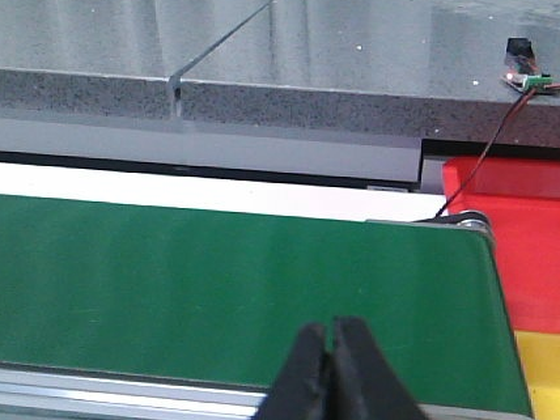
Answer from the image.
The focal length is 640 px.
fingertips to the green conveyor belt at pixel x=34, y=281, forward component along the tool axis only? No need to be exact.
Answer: 19 centimetres
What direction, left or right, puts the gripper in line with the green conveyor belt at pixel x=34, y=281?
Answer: left
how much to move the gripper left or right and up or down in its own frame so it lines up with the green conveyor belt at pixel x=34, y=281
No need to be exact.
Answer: 15 centimetres left, 9 centimetres down
